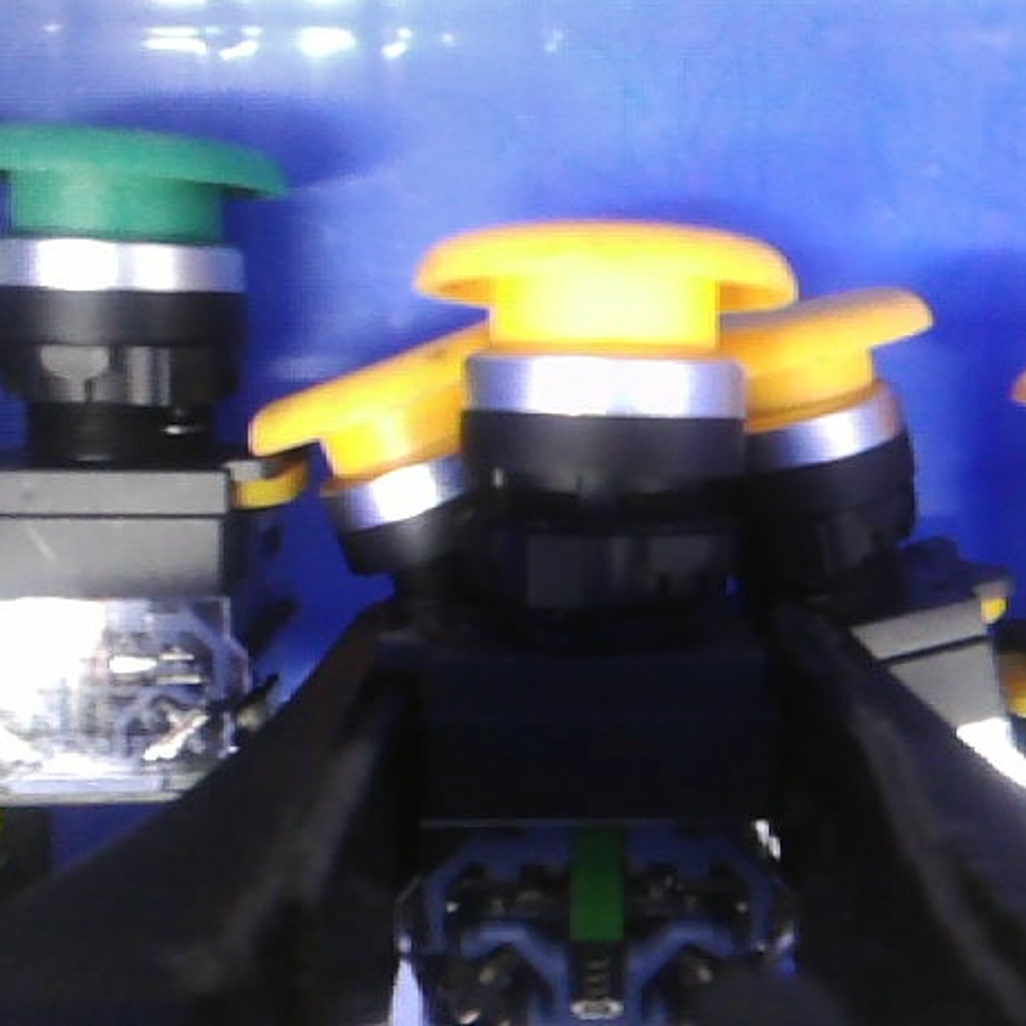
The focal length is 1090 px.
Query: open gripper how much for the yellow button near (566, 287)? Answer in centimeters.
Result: 1.2 cm.
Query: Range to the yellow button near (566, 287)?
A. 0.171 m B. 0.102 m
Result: B
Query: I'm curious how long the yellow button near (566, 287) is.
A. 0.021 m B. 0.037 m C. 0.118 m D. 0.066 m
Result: B
